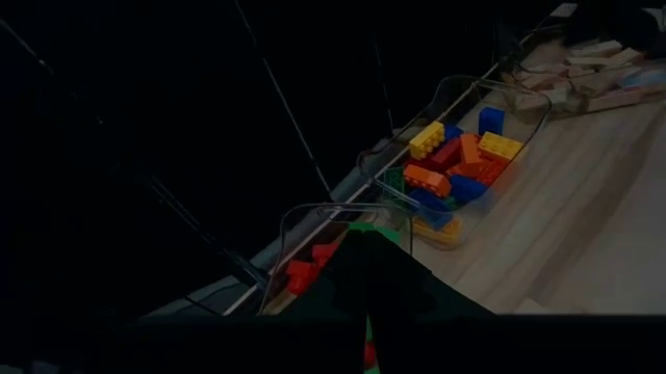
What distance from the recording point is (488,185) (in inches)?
19.44

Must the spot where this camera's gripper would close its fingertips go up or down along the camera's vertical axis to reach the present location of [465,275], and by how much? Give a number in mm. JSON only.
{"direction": "down", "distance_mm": 93}

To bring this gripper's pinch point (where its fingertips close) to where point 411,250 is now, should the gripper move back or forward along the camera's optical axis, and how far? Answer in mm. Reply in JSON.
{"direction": "forward", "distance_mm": 362}

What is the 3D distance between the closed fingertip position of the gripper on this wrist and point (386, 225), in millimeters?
413

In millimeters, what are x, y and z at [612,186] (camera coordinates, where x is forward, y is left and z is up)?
(471, -391, 6)

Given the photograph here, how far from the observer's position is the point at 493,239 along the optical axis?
465 millimetres

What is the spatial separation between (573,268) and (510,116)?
1.006 ft

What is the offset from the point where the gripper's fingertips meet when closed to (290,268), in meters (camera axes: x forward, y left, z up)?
(0.331, 0.068, -0.083)

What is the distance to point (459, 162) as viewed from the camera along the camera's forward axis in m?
0.542

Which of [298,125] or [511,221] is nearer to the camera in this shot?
[511,221]

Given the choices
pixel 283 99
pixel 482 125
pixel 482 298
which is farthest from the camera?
pixel 283 99

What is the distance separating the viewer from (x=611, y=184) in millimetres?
474

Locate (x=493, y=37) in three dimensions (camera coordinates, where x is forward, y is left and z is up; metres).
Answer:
(0.632, -0.299, 0.289)

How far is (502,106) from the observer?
625 millimetres

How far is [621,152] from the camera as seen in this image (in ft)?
1.654

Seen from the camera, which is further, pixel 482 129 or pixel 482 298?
pixel 482 129

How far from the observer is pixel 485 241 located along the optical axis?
0.466 metres

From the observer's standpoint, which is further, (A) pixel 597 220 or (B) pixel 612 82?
(B) pixel 612 82

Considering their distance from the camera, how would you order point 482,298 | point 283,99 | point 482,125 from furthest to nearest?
point 283,99, point 482,125, point 482,298

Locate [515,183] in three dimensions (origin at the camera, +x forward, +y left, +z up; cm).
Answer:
(51.7, -27.8, 1.1)

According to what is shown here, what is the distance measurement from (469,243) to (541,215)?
0.109 m

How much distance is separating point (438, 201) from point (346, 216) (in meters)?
0.143

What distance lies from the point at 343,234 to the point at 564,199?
0.322 metres

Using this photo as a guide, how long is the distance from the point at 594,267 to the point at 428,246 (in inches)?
7.85

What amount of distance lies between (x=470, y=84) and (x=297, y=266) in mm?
463

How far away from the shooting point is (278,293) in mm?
486

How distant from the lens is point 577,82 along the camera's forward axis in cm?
59.5
